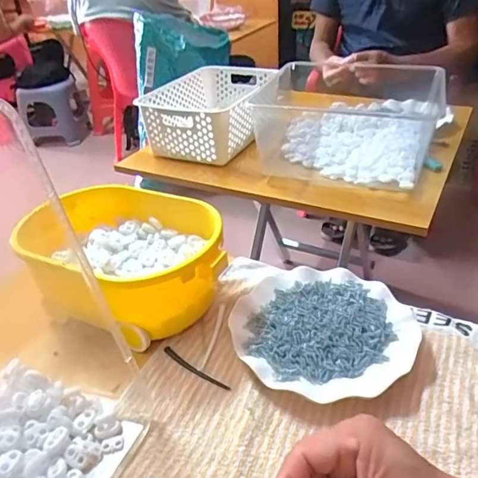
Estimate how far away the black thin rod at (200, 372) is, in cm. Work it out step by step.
Opposite edges: (164, 347), (228, 390)
Real span ≈ 7.8 cm
Span in the image = √((228 - 164)² + (390 - 347)²) = 77 px
Focal length ≈ 460 px
Distance from the camera = focal length · real span / span in the image = 460 · 7.8 / 77 = 46.6 cm
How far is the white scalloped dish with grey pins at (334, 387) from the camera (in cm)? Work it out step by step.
Opposite edges: (231, 335), (422, 335)
Real span ≈ 20.3 cm
Span in the image = 422 - 231 = 191 px
Distance from the camera = focal length · real span / span in the image = 460 · 20.3 / 191 = 48.9 cm
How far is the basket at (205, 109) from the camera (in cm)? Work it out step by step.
Opposite edges: (152, 151), (276, 70)
Real span ≈ 31.8 cm
Span in the image = √((276 - 152)² + (151 - 70)²) = 148 px
Distance from the camera = focal length · real span / span in the image = 460 · 31.8 / 148 = 98.8 cm
